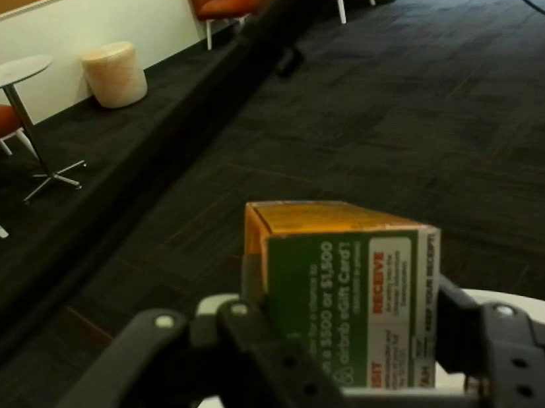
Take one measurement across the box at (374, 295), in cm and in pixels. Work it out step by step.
Real size ≈ 4.8 cm
Edge pixels: (266, 292), (436, 297)
Size in the image = √((436 - 266)² + (297 - 292)²) = 170 px
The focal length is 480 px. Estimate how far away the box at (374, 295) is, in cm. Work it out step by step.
Depth = focal length × real size / size in the image = 480 × 4.8 / 170 = 13.6 cm
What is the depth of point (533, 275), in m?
1.601
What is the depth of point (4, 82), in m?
2.763
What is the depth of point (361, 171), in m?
2.423
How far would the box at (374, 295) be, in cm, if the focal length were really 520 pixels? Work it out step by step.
Depth = focal length × real size / size in the image = 520 × 4.8 / 170 = 14.7 cm
